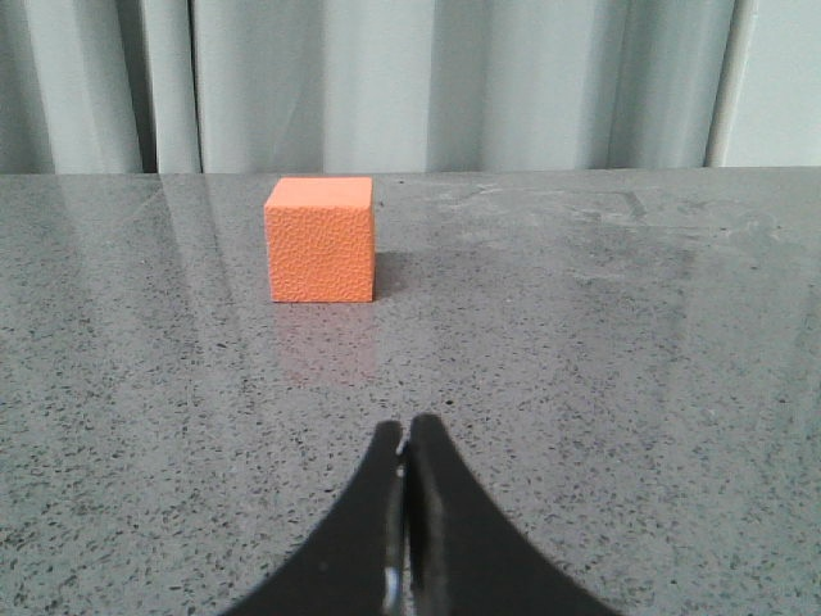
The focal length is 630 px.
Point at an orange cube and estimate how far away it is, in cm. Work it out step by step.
Pixel: (317, 217)
Edges: (267, 239), (373, 239)
Apparent size = 373 - 267 = 106 px
Real size: about 6.0 cm
Distance = focal length * real size / apparent size = 630 * 6.0 / 106 = 35.7 cm
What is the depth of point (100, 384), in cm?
29.5
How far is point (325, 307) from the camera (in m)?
0.369
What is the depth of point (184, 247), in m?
0.458
